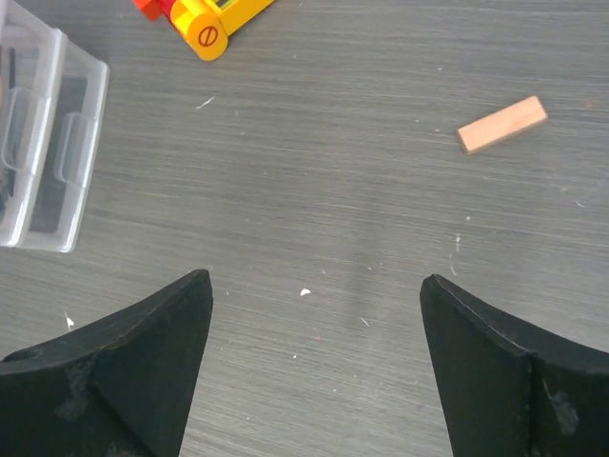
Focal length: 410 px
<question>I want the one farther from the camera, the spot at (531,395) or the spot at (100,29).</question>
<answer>spot at (100,29)</answer>
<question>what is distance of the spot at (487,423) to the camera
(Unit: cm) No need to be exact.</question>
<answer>9</answer>
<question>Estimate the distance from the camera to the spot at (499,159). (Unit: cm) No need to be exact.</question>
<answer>38</answer>
